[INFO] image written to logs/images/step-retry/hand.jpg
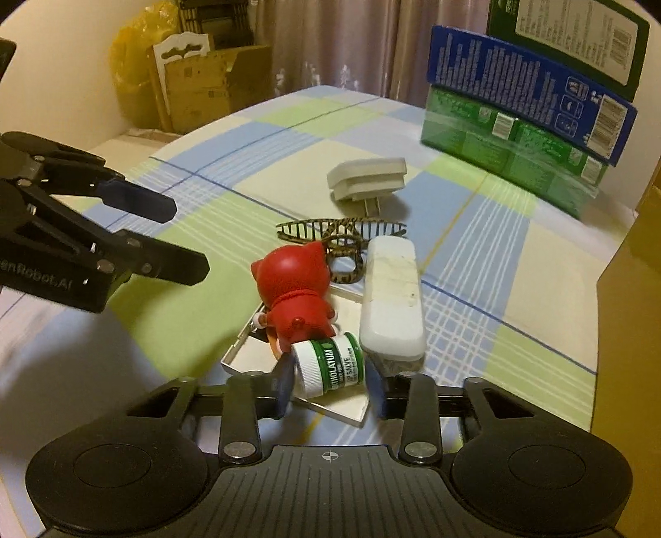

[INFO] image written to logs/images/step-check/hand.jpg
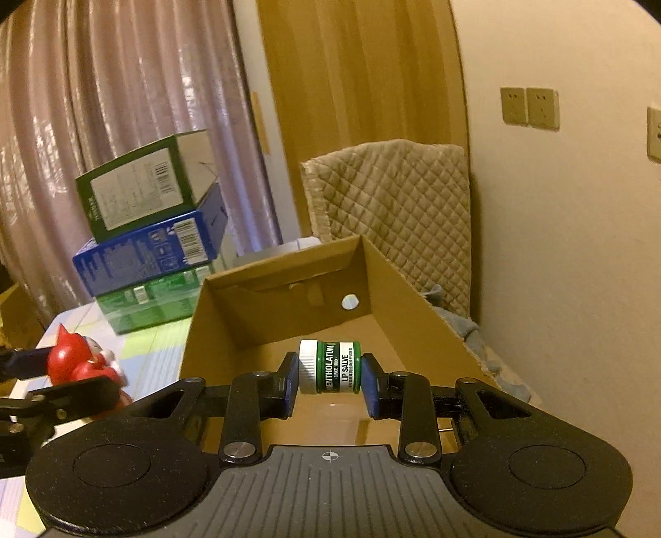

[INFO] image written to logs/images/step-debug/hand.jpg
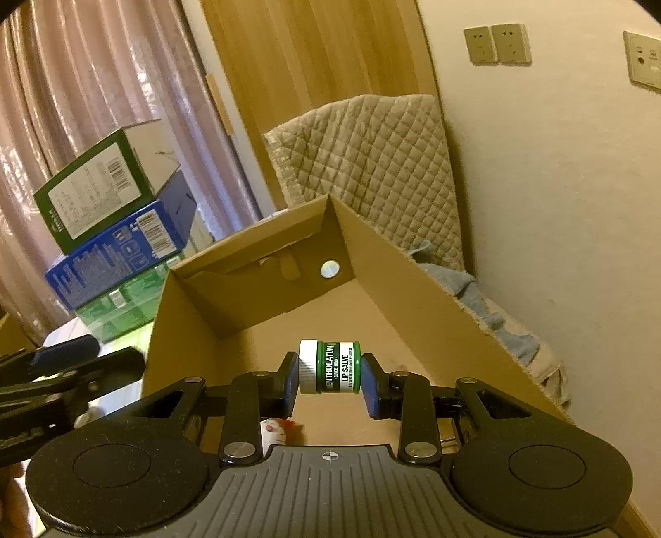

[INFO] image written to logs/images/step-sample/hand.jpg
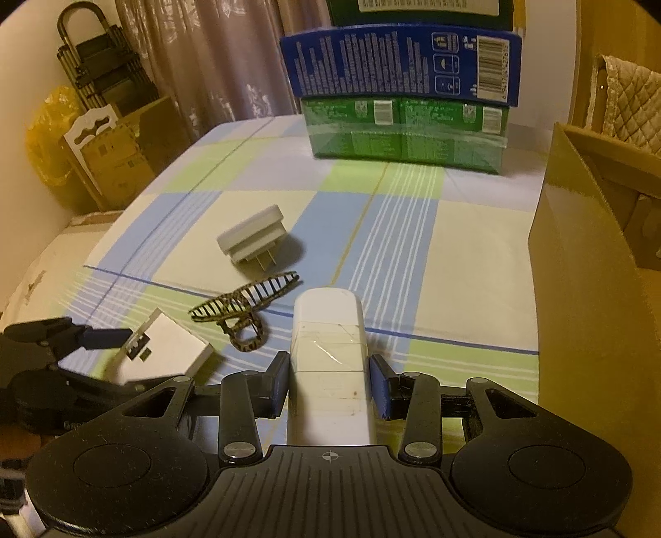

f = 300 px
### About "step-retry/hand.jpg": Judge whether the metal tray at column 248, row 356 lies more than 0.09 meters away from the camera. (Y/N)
Y.

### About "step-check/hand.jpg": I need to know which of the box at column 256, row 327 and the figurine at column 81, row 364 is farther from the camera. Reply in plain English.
The farther one is the box.

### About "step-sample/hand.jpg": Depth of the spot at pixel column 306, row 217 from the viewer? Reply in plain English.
About 0.340 meters from the camera.

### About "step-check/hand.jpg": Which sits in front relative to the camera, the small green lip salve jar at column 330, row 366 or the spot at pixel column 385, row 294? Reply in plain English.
I'd say the small green lip salve jar at column 330, row 366.

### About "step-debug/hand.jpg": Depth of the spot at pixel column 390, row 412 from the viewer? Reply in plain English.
Depth: 0.095 meters.

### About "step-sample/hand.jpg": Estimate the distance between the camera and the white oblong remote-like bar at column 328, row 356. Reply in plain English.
I'd say 0.134 meters.

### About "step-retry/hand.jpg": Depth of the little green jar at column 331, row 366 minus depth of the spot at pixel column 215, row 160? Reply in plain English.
That's about -0.216 meters.

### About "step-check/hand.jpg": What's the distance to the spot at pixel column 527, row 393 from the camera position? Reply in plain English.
Looks like 0.573 meters.

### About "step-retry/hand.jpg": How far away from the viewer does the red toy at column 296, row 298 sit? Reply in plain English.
Its depth is about 0.175 meters.

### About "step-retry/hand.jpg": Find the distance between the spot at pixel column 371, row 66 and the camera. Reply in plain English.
About 1.226 meters.

